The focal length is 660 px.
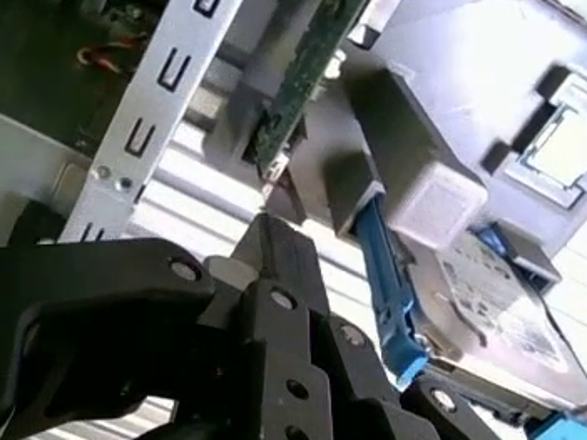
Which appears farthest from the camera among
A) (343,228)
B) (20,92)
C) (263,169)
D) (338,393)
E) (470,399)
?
(343,228)

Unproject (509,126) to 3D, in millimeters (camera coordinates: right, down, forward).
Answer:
(115, -50, 366)

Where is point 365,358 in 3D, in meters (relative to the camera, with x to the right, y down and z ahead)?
(0.013, 0.025, 0.119)

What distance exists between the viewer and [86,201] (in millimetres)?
196

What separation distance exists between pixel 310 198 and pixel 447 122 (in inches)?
3.34

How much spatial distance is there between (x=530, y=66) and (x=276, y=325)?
11.31 inches

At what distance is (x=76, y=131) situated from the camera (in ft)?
0.706

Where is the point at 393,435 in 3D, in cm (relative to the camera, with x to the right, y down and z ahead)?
(1.4, 3.0, 9.2)

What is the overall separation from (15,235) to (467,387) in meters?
0.176

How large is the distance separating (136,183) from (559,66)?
25.1 centimetres

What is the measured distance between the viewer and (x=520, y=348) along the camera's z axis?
293 millimetres

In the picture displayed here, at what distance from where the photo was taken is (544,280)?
1.238ft

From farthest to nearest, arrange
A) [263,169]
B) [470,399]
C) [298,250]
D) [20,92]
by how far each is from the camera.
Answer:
[263,169] → [470,399] → [20,92] → [298,250]

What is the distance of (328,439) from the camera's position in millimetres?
84

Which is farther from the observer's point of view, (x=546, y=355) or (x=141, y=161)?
(x=546, y=355)

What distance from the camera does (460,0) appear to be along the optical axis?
0.336 meters

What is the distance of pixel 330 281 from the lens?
0.415 metres

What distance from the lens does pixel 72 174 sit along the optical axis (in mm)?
207

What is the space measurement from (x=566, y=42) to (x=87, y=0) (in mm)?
239

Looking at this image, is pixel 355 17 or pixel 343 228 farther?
pixel 343 228

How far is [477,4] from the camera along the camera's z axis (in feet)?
1.105

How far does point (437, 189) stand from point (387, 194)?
22 mm
